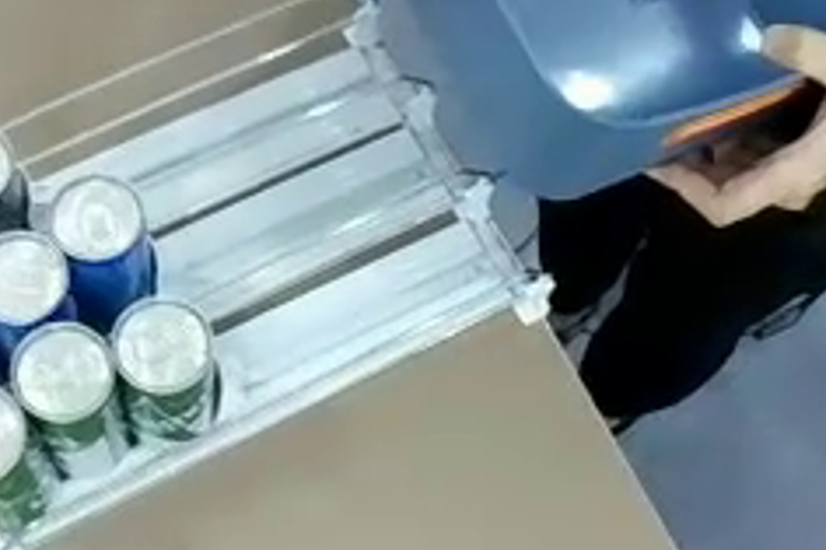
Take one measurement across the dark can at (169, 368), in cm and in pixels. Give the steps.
Actual size ≈ 4.8 cm
Edge pixels: (120, 375), (213, 363)
Size in pixels = √((213 - 120)² + (375 - 363)²) = 94 px
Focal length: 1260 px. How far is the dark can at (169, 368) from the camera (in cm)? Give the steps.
Distance from the camera = focal length × actual size / size in pixels = 1260 × 4.8 / 94 = 64.3 cm
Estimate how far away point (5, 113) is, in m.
0.80
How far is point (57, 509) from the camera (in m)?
0.70
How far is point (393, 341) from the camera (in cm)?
78.7
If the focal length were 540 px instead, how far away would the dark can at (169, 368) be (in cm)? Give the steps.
Distance from the camera = focal length × actual size / size in pixels = 540 × 4.8 / 94 = 27.6 cm
